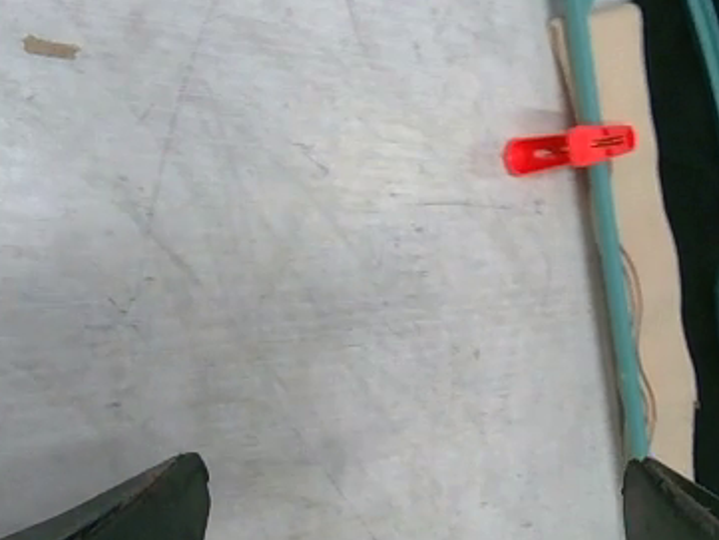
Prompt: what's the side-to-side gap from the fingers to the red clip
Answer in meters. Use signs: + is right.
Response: 0.048

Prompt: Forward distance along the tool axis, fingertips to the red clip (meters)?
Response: 0.132

